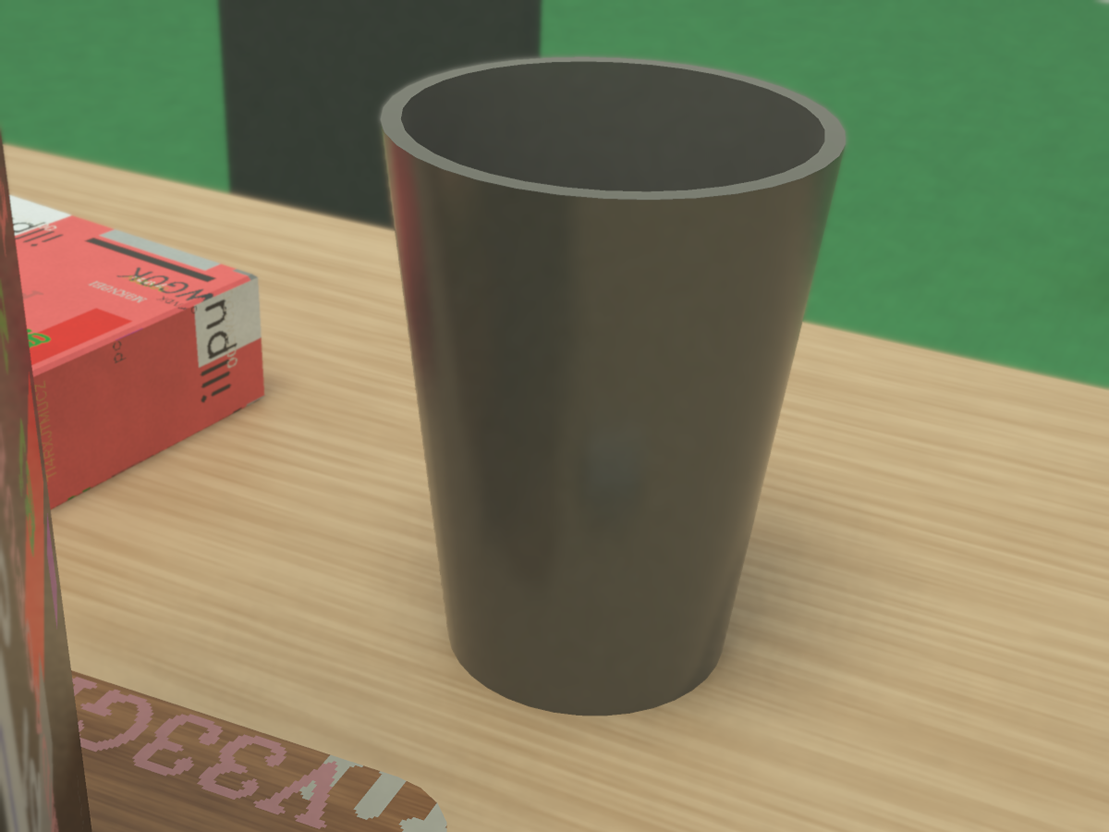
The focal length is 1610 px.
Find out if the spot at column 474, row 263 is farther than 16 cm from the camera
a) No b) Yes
b)
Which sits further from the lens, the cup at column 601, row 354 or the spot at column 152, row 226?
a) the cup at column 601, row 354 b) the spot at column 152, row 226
b)
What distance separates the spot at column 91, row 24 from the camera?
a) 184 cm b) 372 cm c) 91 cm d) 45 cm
b)
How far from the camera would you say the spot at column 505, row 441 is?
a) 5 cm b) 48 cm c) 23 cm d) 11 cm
c)
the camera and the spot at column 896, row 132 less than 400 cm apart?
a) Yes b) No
a)
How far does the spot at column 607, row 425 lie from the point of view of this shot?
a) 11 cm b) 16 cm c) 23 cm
c)
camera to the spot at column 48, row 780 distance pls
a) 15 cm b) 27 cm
a)
